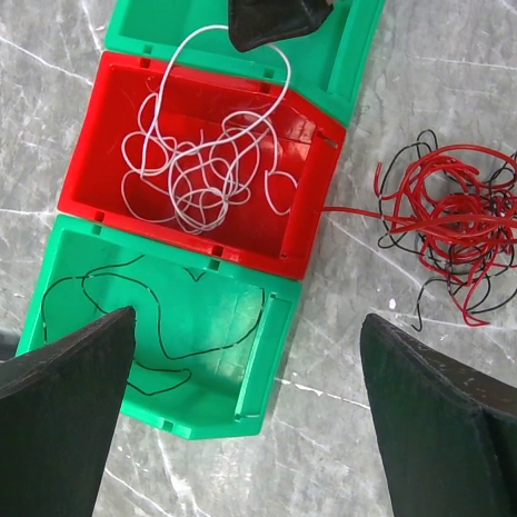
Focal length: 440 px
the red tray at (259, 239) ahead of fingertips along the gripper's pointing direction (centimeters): 17
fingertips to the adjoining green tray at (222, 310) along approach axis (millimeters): 123
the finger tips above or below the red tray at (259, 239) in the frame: below
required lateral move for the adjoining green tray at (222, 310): left
